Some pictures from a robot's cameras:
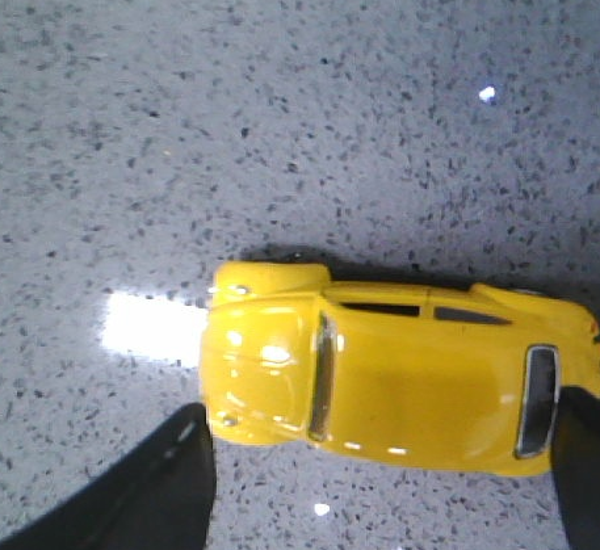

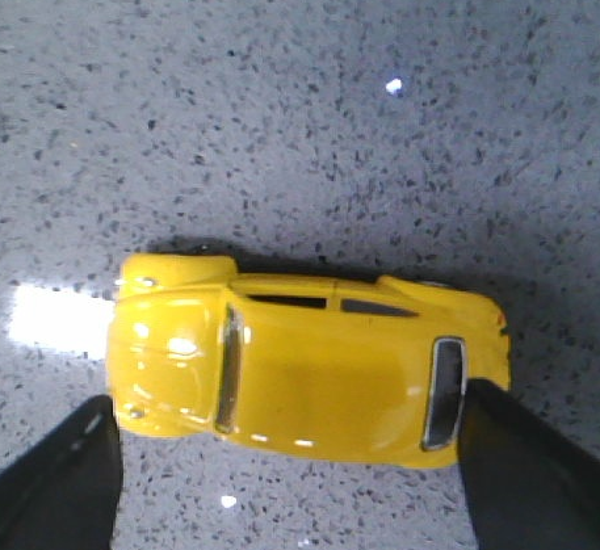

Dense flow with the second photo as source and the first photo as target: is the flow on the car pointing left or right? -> Right
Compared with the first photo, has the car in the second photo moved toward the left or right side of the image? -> Left
